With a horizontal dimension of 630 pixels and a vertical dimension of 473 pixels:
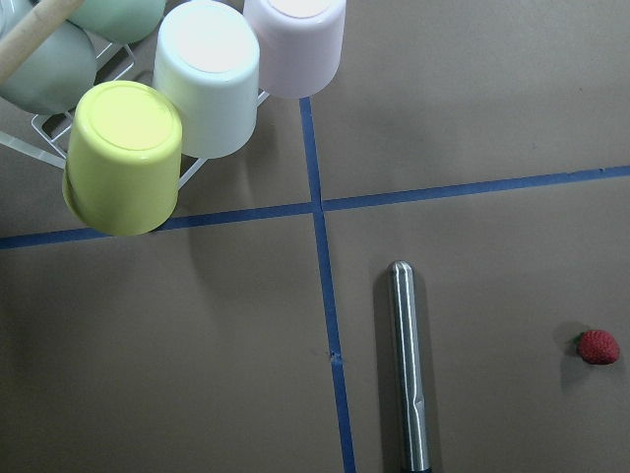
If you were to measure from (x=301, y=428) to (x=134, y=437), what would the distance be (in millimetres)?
143

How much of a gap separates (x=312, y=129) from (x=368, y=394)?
0.24m

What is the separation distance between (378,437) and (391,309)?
111mm

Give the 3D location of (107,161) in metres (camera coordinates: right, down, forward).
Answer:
(-0.114, -0.043, 0.252)

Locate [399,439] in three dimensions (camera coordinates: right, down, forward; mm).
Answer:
(72, 174, 397)

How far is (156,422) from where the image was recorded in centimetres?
39.1

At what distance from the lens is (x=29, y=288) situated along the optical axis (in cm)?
39.5

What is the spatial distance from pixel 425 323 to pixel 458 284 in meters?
0.05

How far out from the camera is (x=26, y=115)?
0.41 metres

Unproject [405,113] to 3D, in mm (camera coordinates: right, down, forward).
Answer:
(81, -114, 416)

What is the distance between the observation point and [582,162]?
41.9cm

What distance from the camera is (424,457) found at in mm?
377

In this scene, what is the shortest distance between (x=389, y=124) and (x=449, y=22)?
0.370ft

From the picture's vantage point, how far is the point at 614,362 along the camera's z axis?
40.8 cm

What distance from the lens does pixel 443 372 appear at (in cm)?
40.2

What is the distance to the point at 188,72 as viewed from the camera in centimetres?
25.7

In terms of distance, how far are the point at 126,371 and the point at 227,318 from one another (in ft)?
0.32

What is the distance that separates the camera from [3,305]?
393 millimetres
